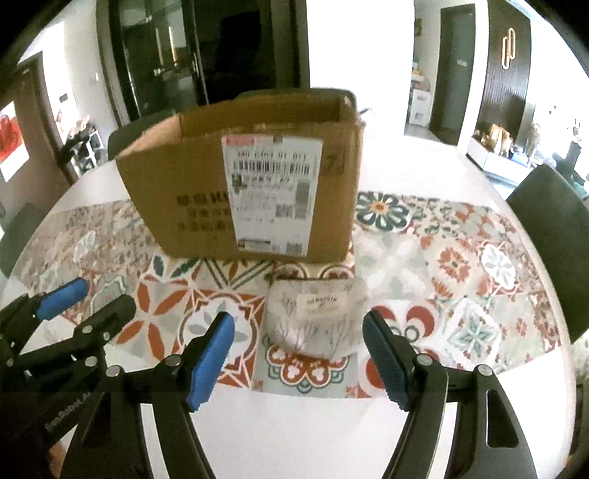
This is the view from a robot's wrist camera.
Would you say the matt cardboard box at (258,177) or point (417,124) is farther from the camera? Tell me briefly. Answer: Point (417,124), it's more distant.
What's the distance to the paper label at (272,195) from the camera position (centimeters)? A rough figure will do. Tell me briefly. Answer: Estimated at 18cm.
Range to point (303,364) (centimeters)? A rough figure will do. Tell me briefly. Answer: It's roughly 18cm from the lens.
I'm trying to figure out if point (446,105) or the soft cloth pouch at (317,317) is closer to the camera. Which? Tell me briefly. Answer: The soft cloth pouch at (317,317) is in front.
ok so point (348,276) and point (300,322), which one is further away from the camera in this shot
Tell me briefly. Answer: The more distant is point (348,276).
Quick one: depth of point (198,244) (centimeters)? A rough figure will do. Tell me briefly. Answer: Roughly 24cm.
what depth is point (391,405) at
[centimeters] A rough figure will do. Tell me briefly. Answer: 15cm, roughly.
